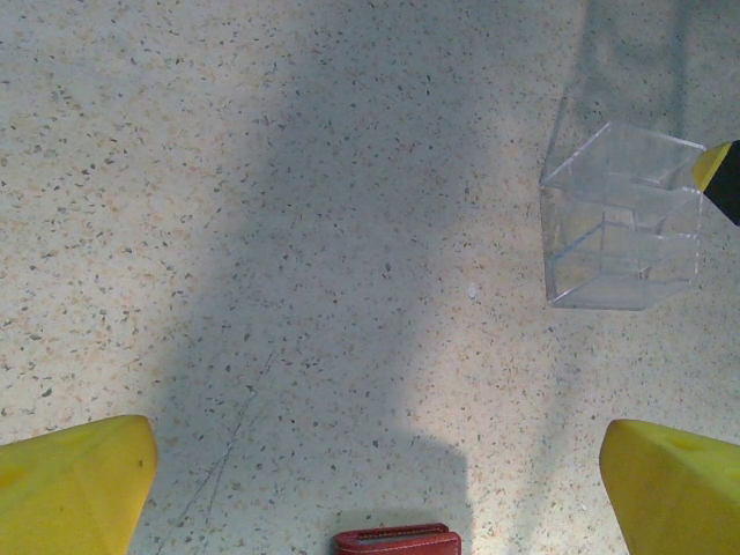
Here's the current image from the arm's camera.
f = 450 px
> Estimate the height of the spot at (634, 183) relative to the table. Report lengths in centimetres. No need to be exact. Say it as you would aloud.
Four centimetres
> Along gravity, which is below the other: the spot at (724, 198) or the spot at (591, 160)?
The spot at (591, 160)
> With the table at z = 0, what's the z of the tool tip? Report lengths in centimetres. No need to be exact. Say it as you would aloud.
Sixteen centimetres
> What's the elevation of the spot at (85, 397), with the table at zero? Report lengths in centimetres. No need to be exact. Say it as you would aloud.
Zero centimetres
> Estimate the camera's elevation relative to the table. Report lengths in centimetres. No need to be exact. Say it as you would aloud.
Twenty-five centimetres
